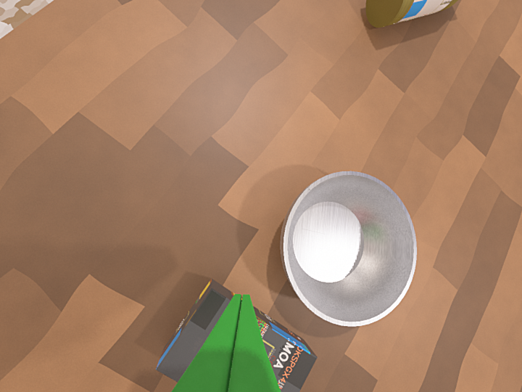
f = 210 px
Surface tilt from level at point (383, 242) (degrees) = 56
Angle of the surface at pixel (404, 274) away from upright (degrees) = 6
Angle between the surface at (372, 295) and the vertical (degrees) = 24
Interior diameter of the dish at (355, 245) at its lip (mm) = 103
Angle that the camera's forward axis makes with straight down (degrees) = 15
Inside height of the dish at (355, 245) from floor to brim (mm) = 34
